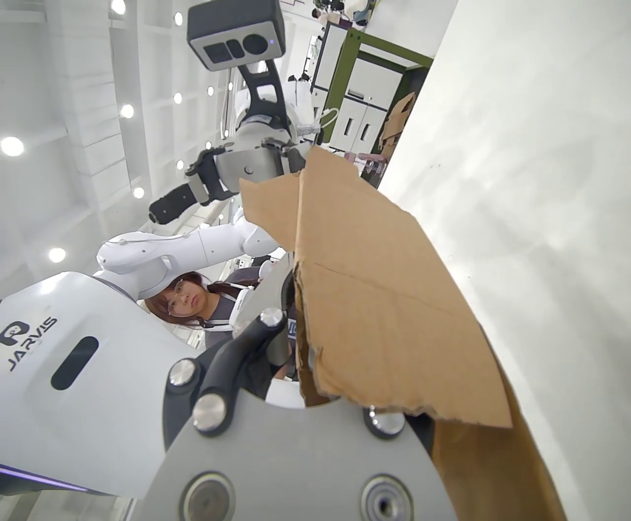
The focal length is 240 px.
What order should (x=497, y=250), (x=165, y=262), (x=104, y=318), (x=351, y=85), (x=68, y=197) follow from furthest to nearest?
1. (x=68, y=197)
2. (x=351, y=85)
3. (x=165, y=262)
4. (x=104, y=318)
5. (x=497, y=250)

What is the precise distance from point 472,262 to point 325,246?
263mm

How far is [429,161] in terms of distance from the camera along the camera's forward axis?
403mm

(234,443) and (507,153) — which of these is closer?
(234,443)

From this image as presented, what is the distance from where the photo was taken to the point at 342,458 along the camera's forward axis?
0.049 m

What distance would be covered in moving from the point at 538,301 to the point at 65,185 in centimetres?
522.0

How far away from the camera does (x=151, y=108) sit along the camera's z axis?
14.400 feet

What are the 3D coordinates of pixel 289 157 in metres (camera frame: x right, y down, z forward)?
(-0.014, -0.074, 0.187)

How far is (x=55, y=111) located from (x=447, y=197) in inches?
197.08

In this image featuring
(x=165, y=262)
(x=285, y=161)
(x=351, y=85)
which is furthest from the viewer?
(x=351, y=85)

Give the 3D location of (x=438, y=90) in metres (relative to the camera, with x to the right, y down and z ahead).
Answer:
(0.243, -0.294, 0.412)

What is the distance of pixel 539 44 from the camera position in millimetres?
213

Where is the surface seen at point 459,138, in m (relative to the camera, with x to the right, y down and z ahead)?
(0.225, -0.163, 0.332)

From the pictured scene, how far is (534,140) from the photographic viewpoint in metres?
0.212

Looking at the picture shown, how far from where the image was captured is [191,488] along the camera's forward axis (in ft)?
0.148

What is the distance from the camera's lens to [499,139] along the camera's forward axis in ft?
0.844

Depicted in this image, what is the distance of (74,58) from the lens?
2.904 metres

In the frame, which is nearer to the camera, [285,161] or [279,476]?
[279,476]

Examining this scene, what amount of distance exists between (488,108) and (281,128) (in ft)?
0.883

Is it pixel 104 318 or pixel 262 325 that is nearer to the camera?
pixel 262 325

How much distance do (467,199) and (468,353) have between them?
0.930ft

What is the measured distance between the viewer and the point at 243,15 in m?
0.146

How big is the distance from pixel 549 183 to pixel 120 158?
17.911 feet
